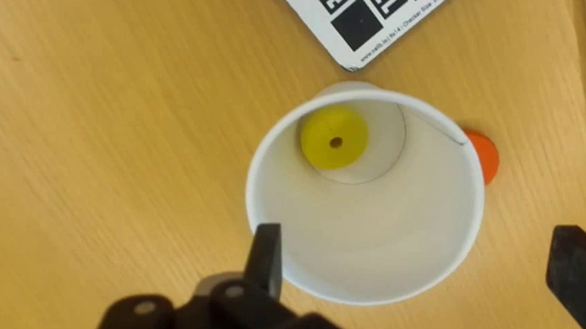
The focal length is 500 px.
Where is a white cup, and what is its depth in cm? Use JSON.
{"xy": [385, 225], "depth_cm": 23.6}
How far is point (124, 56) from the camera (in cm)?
27.4
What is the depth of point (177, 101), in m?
0.283
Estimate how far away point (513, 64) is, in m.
0.274
